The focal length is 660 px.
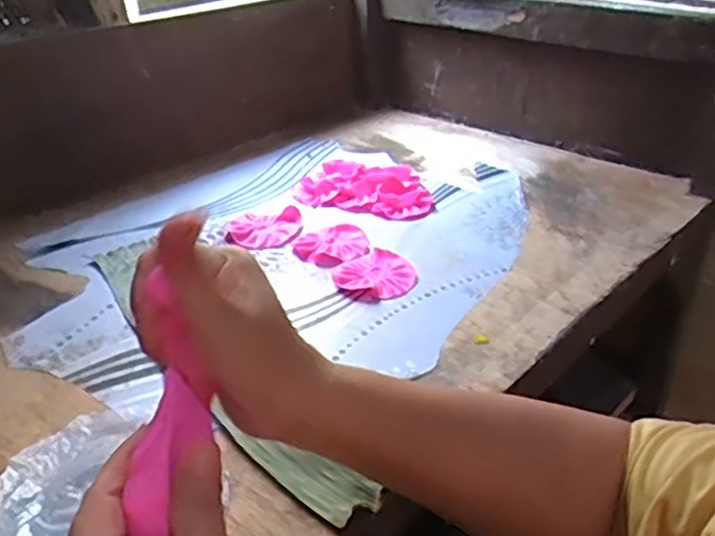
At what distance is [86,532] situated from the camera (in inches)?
9.76

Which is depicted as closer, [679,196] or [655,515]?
[655,515]

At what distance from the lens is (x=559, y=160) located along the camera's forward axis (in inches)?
32.71

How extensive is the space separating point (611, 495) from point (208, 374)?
0.200 meters

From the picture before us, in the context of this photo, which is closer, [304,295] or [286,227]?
[304,295]

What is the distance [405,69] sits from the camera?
97.6 cm

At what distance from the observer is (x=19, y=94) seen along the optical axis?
28.43 inches

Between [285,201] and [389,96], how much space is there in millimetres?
333

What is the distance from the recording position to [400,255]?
63.3cm

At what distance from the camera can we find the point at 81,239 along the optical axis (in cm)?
67.7

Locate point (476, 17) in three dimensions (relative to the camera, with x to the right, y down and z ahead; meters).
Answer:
(0.154, -0.325, 0.859)

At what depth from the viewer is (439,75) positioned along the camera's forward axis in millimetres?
951

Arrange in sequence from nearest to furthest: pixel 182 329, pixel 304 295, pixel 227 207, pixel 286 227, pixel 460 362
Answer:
pixel 182 329 < pixel 460 362 < pixel 304 295 < pixel 286 227 < pixel 227 207

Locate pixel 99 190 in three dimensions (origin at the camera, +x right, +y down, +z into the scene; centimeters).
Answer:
(-30.8, -9.2, 80.2)

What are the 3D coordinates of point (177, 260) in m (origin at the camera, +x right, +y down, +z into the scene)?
(-0.070, -0.003, 0.261)

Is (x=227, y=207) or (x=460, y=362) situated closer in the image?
(x=460, y=362)

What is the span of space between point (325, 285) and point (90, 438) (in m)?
0.232

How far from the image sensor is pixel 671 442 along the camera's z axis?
0.323m

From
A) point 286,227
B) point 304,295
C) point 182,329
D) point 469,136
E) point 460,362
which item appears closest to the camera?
point 182,329

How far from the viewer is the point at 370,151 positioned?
884 millimetres

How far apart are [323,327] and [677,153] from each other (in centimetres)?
48.9

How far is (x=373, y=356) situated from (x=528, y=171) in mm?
400

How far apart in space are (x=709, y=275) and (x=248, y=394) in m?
0.730
